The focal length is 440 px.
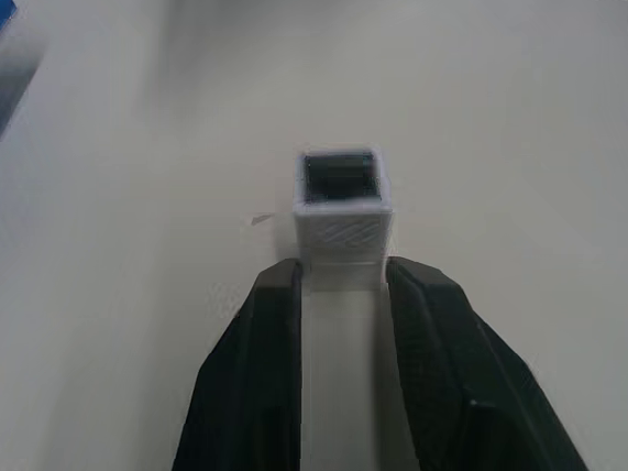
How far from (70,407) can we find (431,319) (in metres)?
0.078

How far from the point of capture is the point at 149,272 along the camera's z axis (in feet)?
0.363

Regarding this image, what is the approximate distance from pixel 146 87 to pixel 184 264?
0.275 feet

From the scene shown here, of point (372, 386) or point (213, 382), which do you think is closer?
point (213, 382)

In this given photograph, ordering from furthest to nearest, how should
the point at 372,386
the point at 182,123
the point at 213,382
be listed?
the point at 182,123
the point at 372,386
the point at 213,382

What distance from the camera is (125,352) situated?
9.9cm

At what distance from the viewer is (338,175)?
95mm

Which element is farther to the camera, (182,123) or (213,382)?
(182,123)

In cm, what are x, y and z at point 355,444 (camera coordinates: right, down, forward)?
(0.8, 4.0, 8.4)

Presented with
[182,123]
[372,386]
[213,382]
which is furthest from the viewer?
[182,123]

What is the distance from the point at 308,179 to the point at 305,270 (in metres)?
0.021

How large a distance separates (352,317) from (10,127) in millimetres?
141

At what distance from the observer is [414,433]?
0.074 meters

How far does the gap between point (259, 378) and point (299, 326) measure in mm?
14

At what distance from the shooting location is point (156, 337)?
10.1 centimetres

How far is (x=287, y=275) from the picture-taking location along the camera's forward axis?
8.4 cm

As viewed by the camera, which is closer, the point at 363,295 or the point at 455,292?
the point at 455,292

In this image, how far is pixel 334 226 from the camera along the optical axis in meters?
0.089

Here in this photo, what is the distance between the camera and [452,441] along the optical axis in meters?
0.062

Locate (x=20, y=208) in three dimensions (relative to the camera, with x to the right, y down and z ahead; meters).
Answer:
(-0.089, -0.008, 0.130)

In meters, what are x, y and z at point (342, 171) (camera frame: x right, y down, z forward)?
(0.006, -0.014, 0.095)

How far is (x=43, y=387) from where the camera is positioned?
9.5 cm

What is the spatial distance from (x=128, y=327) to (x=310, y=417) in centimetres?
4.8
